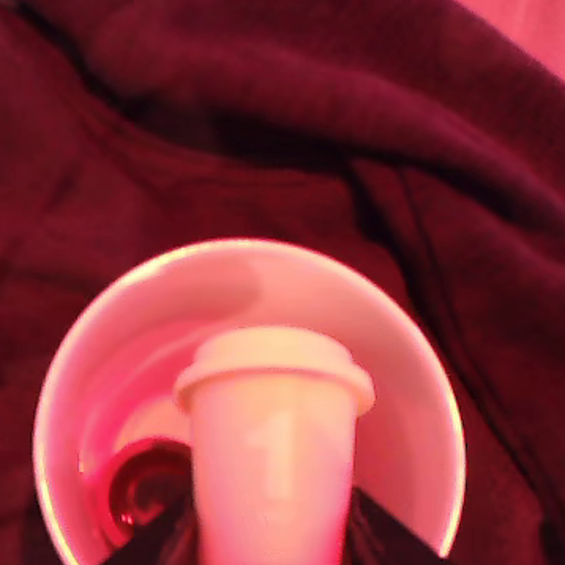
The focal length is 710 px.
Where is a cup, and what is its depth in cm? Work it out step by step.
Position in the image: (272, 396)
Edges: (193, 465), (352, 465)
Size in pixels = 352 − 193 = 159 px
True size ≈ 2.8 cm
Distance from the camera = focal length × true size / size in pixels = 710 × 2.8 / 159 = 12.5 cm
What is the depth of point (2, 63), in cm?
21.7
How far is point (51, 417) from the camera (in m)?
0.131
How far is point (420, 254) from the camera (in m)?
0.221
